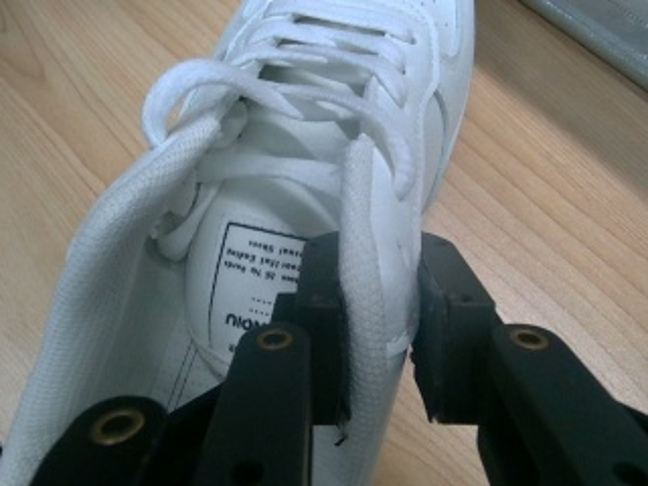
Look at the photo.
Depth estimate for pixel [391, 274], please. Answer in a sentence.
It's about 0.084 m away.
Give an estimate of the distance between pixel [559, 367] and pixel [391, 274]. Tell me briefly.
About 0.032 m, straight-line.
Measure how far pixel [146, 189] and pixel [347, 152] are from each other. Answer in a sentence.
That's roughly 0.038 m.
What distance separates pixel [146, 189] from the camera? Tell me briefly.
0.081 m from the camera.
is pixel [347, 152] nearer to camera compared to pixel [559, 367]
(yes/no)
no
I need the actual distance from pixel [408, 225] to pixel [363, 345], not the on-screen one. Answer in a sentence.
My estimate is 0.026 m.
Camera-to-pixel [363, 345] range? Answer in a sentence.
It's roughly 0.079 m from the lens.
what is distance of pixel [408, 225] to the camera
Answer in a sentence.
I'd estimate 0.090 m.
